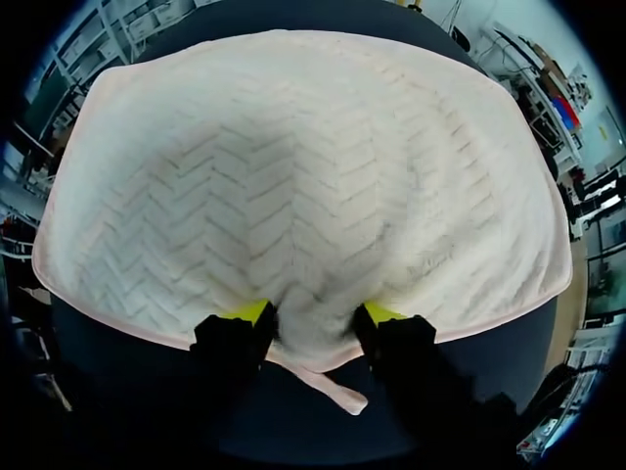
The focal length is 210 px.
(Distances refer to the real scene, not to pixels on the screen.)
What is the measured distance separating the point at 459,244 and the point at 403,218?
4.6 cm

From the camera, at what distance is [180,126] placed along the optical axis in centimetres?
12.2

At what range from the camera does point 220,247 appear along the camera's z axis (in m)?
0.10

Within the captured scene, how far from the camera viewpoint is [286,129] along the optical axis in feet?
0.40

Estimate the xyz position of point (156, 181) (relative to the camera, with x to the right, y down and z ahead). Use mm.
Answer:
(-114, -36, 111)

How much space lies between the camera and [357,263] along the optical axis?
0.11 metres

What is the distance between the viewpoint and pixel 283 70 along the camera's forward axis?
0.457 ft

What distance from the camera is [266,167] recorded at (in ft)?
0.38

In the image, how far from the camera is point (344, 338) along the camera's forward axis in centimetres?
9.8

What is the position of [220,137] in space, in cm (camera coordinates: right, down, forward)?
(-6.6, -6.4, 12.0)

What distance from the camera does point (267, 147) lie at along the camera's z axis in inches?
4.70

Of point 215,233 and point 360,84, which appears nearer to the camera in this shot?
point 215,233

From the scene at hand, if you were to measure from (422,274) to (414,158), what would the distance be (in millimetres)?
77

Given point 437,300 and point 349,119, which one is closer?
point 437,300

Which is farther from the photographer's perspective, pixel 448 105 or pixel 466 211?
pixel 448 105

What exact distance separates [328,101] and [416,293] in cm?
14.4

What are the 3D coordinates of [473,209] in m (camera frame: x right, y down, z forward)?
(0.114, -0.016, 0.118)

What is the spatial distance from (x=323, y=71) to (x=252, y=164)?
111 mm

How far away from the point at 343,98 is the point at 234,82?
0.10 meters

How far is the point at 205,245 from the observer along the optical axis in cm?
10.4

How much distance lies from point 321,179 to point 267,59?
0.15 m
